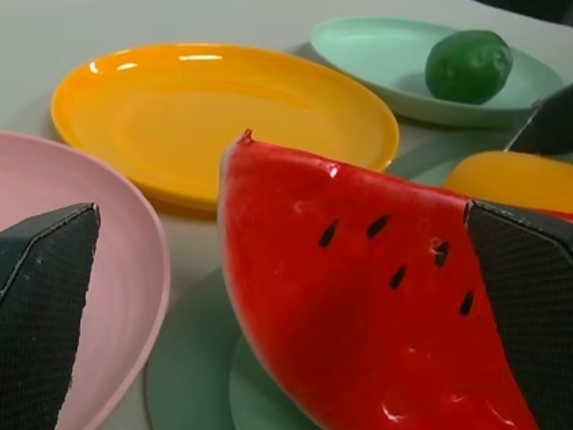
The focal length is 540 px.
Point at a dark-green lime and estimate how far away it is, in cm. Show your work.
Pixel: (470, 65)
Edge pixels: (427, 63), (509, 70)
Size in the image = √((509 - 427)² + (70 - 63)²) = 82 px
Physical size ≈ 5.3 cm
Depth = focal length · physical size / size in the image = 540 · 5.3 / 82 = 34.9 cm
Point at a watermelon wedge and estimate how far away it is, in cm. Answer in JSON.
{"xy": [358, 294], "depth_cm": 13.9}
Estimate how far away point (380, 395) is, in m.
0.139
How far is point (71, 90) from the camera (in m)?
0.314
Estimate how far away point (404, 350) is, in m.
0.138
